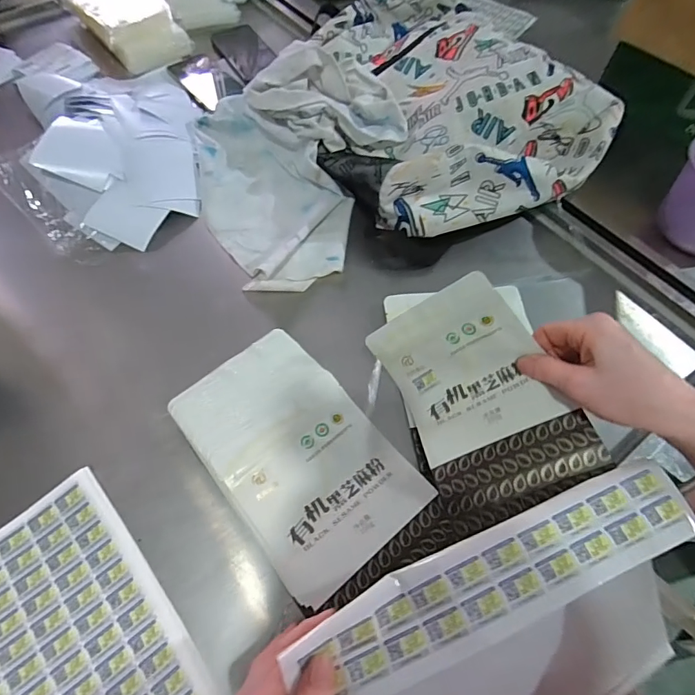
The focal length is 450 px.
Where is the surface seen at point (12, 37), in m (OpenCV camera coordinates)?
(-0.635, -0.588, 0.841)

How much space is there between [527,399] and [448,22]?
593mm

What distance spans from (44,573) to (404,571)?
1.039ft

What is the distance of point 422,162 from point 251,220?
231 mm

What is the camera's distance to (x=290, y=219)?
0.59 m

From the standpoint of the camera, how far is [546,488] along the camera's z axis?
14.23 inches

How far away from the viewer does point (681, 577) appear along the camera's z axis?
42.99 inches

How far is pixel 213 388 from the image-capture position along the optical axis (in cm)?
44.0

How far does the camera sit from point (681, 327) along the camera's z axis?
0.52 meters

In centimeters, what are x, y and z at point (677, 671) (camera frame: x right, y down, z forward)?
(71.7, 70.6, 98.7)

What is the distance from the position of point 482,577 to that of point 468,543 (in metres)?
0.02

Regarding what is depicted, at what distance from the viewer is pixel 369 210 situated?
1.950 ft

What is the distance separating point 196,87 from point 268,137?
4.198ft

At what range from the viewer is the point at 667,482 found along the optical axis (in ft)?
1.04

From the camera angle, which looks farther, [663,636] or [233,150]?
[233,150]

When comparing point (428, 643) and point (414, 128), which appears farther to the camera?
point (414, 128)

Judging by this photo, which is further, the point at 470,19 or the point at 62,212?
the point at 470,19

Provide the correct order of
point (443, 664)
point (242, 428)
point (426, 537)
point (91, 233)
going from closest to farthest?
1. point (443, 664)
2. point (426, 537)
3. point (242, 428)
4. point (91, 233)

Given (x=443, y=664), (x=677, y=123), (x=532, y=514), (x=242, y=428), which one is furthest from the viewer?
(x=677, y=123)

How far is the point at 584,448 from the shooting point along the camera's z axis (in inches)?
14.21

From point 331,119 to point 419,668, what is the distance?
1.931 feet

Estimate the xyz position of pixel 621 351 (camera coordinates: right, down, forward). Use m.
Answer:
(0.203, 0.003, 0.335)

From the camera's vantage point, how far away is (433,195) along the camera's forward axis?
1.753ft
